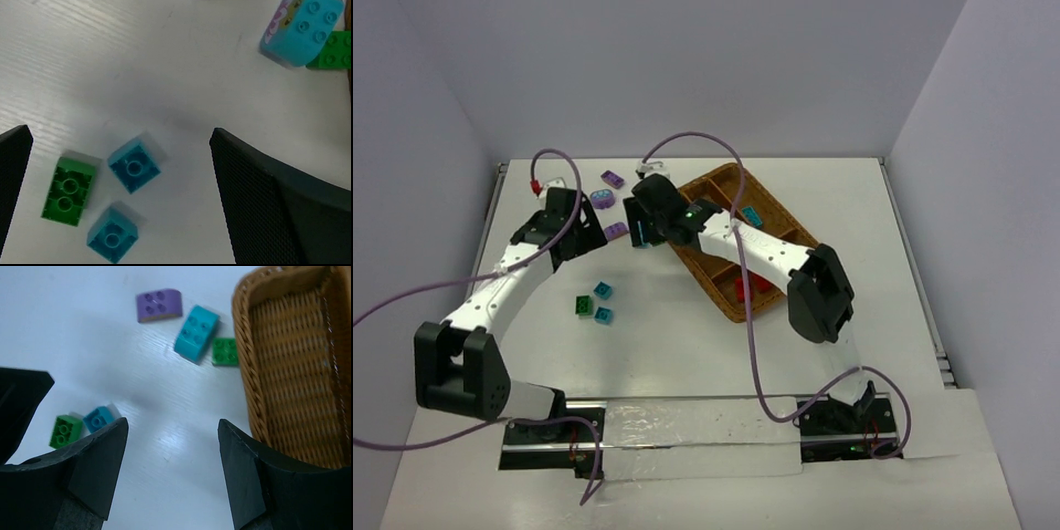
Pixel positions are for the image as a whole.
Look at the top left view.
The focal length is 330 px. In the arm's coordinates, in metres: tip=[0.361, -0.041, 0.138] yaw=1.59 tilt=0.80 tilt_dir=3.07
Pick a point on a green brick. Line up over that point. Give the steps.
Green brick: pixel (68, 191)
Going straight down, the gripper lands at: (112, 101)
Error right in the image ≈ -0.035 m
Error up in the image ≈ -0.070 m
Image right, in the arm's axes = (cos(yaw), sin(yaw)) = (cos(1.59), sin(1.59)) = (-0.019, 1.000)
Image up, in the arm's axes = (-sin(yaw), cos(yaw)) = (-1.000, -0.019)
Move = error right × image right + error up × image up = -0.035 × (-0.019, 1.000) + (-0.070) × (-1.000, -0.019) = (0.071, -0.034) m
New position = tip + move = (0.361, -0.041) + (0.071, -0.034) = (0.432, -0.075) m
Distance to move = √(0.071² + (-0.034)²) = 0.079 m
Lined up already (within 0.02 m)? 0.079 ≥ 0.02, so no
